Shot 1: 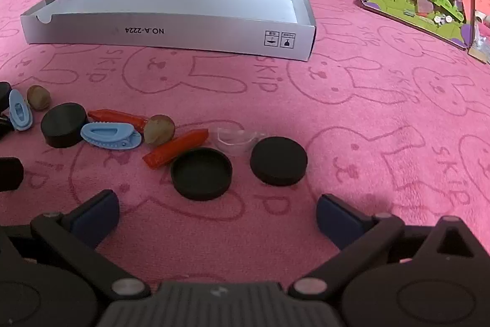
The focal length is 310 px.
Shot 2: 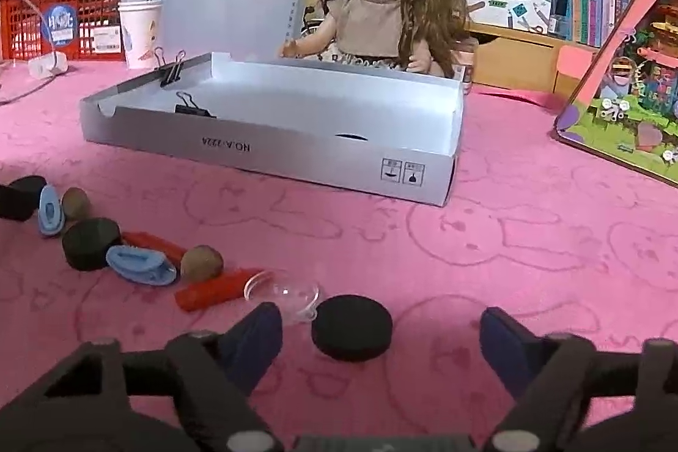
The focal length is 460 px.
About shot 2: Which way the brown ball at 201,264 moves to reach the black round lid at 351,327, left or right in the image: right.
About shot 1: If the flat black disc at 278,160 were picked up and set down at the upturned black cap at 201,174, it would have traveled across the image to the left.
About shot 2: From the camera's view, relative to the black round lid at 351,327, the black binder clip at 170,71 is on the left.
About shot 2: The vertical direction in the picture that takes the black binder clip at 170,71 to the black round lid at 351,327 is down.
